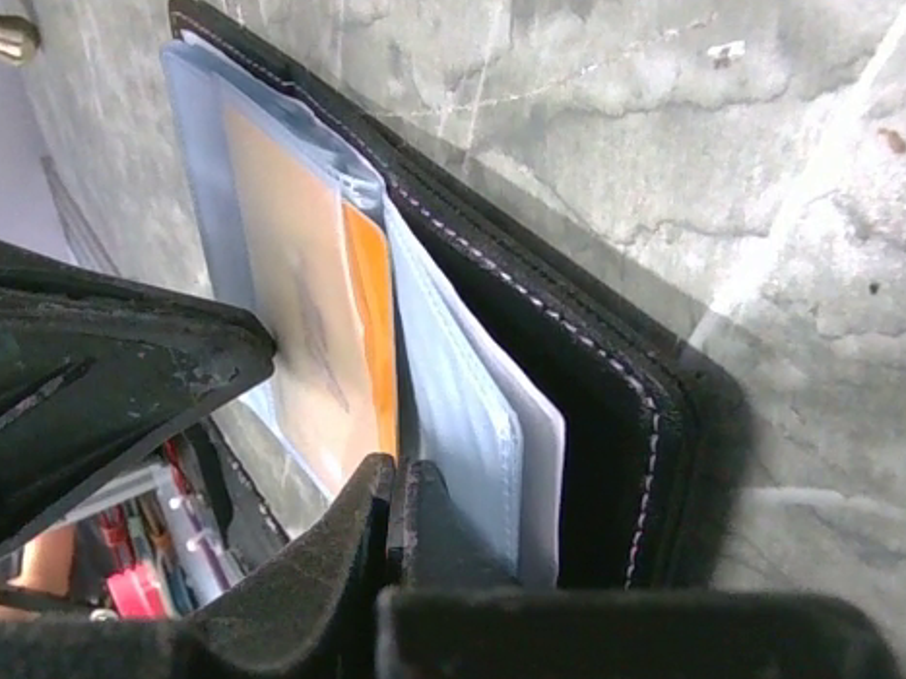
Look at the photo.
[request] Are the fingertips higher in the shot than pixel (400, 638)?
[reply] Yes.
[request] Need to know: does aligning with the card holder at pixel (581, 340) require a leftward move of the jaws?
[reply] No.
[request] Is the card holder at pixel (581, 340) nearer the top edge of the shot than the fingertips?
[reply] Yes.
